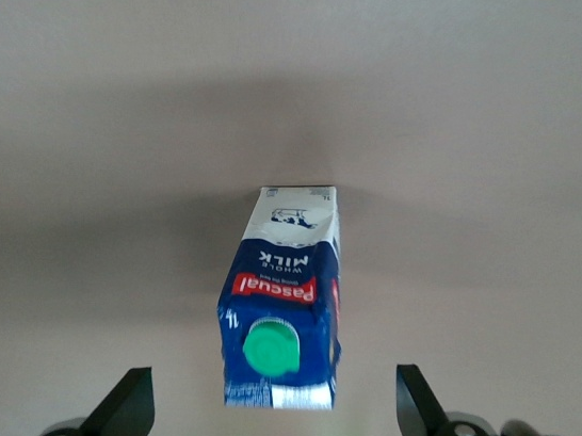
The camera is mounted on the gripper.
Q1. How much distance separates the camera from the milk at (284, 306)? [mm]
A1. 252

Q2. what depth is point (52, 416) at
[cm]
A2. 58.4

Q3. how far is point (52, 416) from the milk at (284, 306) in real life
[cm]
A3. 52.2

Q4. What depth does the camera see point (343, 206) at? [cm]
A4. 42.3

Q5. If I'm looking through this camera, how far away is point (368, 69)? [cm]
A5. 36.8

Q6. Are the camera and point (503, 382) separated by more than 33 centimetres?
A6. yes

